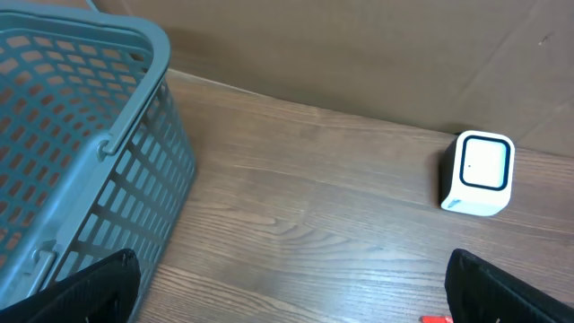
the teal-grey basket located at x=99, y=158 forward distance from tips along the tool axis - 0.178 metres
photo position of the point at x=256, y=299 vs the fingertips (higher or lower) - lower
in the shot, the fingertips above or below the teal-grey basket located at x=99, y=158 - below
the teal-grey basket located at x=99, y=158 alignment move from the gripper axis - 0.180 metres to the left, 0.046 metres down
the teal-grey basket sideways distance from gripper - 0.180 metres to the left
